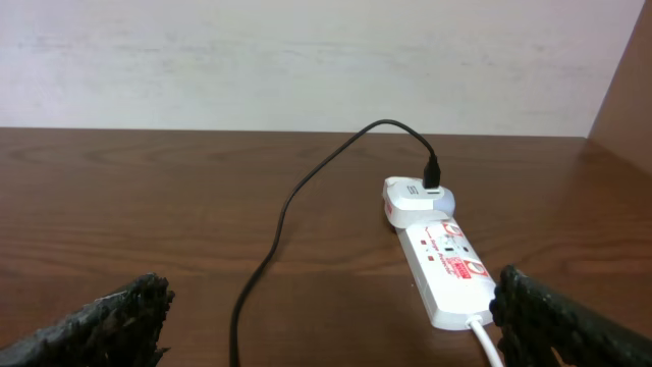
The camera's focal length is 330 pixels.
distance camera to the narrow white power-strip socket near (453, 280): 283 millimeters.
the narrow white power-strip socket lateral side vs the fingertips: Right.
